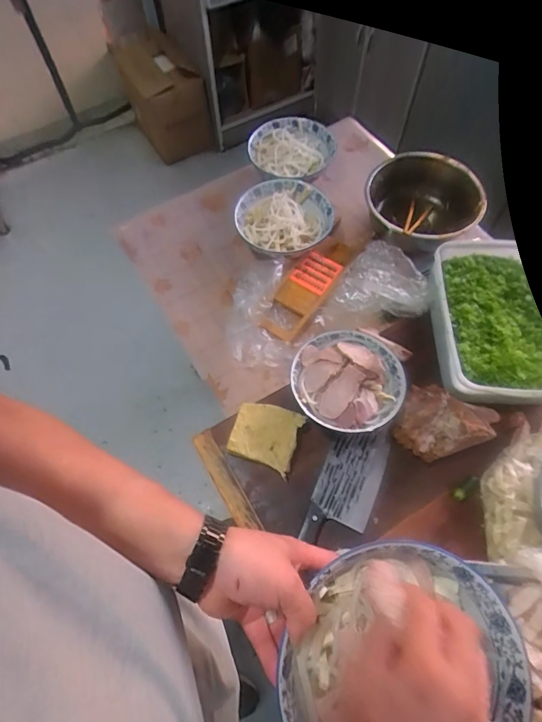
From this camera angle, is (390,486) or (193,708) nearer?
(193,708)

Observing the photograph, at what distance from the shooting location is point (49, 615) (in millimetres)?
227

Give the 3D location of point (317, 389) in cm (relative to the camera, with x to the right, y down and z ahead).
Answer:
(7.8, 4.8, 68.6)

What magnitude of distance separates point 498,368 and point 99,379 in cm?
157.9

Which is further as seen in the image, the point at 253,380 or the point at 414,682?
the point at 253,380

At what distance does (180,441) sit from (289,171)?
113.2cm

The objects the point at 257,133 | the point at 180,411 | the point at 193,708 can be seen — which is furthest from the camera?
the point at 180,411

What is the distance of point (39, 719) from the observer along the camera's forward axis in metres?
0.205

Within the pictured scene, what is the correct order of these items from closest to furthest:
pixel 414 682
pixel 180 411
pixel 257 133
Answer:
1. pixel 414 682
2. pixel 257 133
3. pixel 180 411

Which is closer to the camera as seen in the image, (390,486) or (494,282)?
(390,486)

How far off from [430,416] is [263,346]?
334mm

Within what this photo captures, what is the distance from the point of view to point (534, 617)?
1.537 ft

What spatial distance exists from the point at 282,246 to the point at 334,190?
0.295 metres

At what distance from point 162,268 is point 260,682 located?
1.203 m

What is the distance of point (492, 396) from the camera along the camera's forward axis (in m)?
0.682

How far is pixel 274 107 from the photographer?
6.797 ft

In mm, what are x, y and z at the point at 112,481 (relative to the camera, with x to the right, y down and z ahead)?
(-135, 103, 352)

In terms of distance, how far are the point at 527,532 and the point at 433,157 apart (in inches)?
31.43

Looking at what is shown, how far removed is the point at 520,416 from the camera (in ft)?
2.295

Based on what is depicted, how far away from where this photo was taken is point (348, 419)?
0.664 meters

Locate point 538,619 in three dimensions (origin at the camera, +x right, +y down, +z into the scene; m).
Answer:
(0.303, 0.294, 0.467)

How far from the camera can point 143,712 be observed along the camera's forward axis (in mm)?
263

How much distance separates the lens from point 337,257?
949mm
